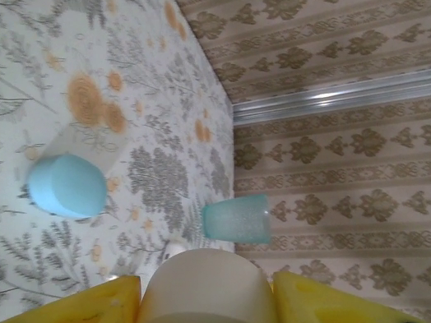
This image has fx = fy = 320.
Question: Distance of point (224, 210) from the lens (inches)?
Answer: 19.4 in.

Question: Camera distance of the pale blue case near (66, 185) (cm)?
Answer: 20.6 cm or so.

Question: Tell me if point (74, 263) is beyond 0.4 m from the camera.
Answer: no

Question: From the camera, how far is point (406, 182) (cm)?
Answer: It's roughly 66.6 cm from the lens.

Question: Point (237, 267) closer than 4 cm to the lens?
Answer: no

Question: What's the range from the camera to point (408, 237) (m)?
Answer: About 0.629 m.

